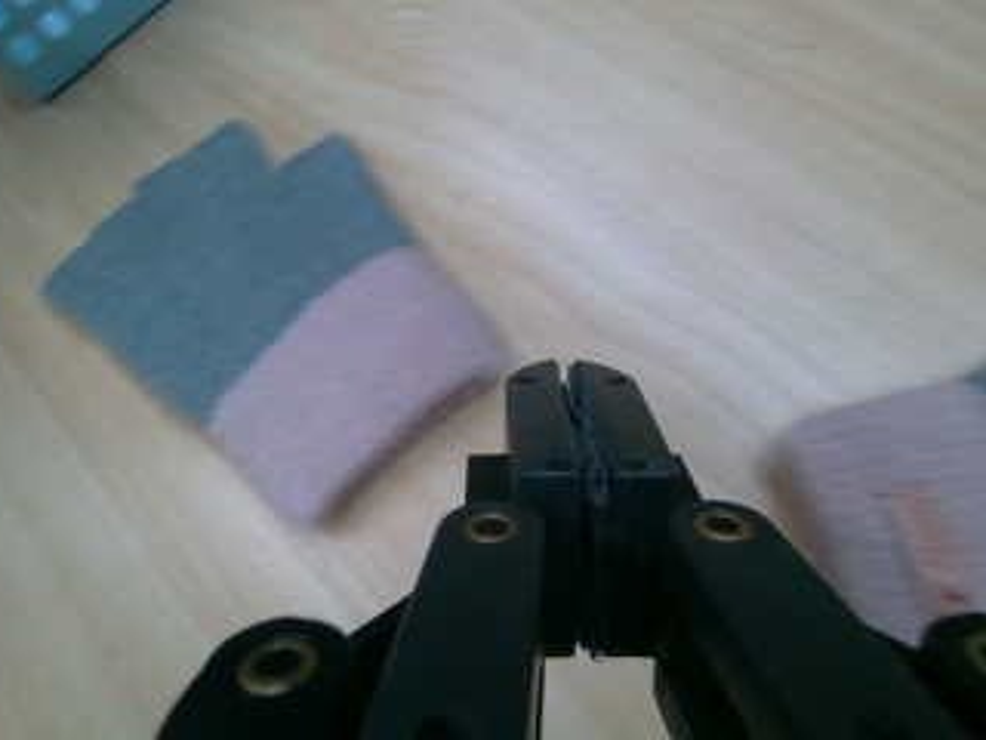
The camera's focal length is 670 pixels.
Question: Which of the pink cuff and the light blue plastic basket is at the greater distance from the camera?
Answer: light blue plastic basket

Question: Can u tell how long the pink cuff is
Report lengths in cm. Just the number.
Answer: 8.3

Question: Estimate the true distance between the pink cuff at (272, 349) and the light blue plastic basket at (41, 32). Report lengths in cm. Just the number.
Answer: 17.4

